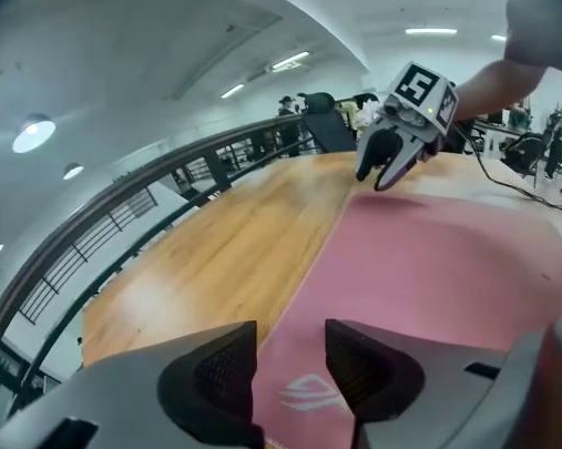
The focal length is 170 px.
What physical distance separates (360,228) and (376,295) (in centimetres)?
11.9

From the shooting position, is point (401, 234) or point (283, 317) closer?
point (283, 317)

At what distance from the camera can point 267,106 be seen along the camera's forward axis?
18.112ft

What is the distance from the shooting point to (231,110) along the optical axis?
214.36 inches

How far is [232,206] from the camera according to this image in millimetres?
477

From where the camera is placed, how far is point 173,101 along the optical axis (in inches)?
170.77

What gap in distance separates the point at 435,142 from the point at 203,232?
19.12 inches

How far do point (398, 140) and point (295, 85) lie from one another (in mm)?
6936

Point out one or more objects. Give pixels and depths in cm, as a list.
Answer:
- white logo (305, 393): 9.5 cm
- mat (445, 269): 13.8 cm

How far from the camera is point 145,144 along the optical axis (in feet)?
14.115

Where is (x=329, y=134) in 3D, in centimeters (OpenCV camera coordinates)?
(33.7, -64.4, 109.6)

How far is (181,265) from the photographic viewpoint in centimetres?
29.9

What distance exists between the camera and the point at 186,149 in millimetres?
664

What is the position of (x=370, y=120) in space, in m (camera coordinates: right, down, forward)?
(0.258, -0.313, 0.417)

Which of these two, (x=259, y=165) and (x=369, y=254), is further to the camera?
(x=259, y=165)

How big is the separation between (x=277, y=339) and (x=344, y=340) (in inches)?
3.78

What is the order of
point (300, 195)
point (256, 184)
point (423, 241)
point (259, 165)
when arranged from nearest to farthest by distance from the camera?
point (423, 241) < point (300, 195) < point (256, 184) < point (259, 165)

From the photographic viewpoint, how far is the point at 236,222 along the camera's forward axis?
0.384 metres
